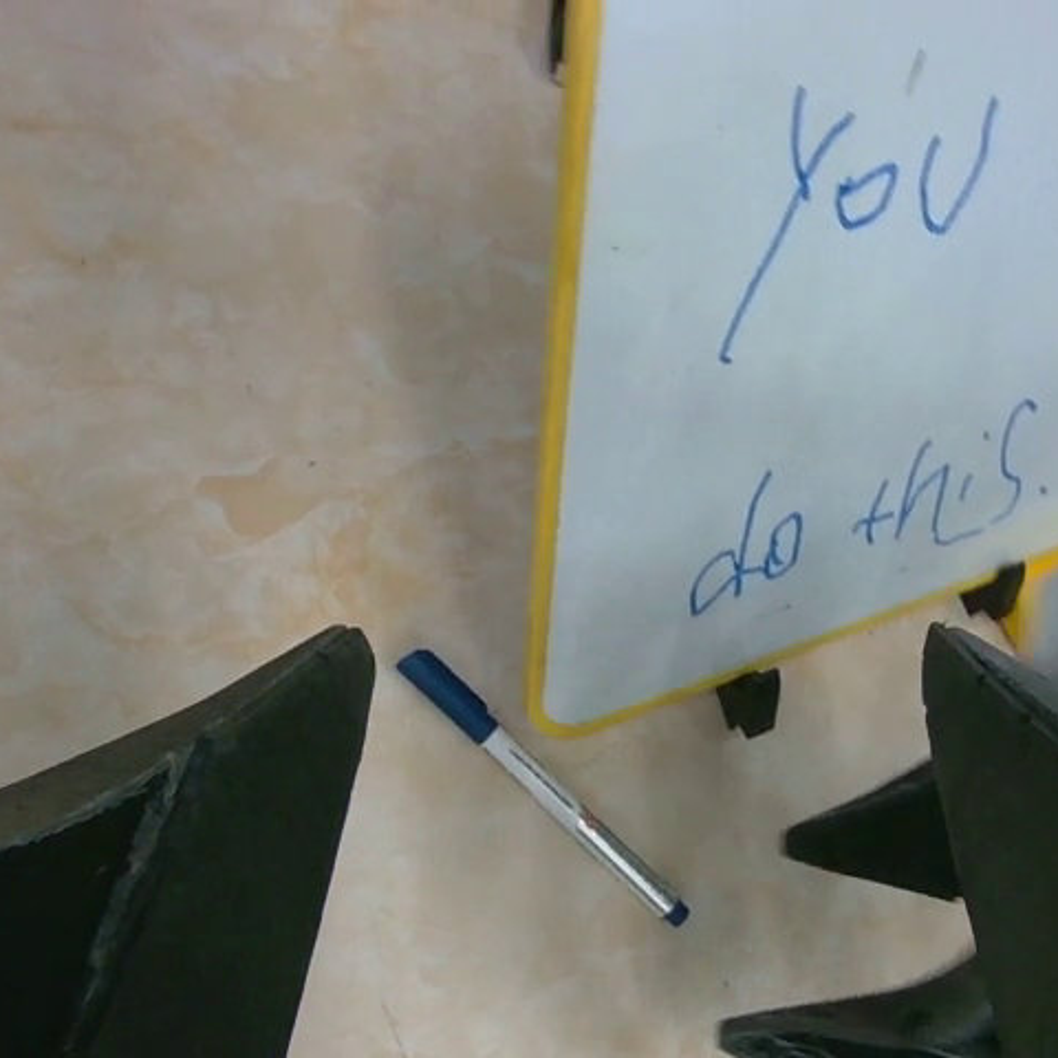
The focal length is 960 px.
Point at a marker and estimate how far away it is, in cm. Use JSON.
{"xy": [424, 671], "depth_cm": 33.8}
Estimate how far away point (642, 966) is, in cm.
34.5
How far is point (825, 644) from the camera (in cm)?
40.0
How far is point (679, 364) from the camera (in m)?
0.266
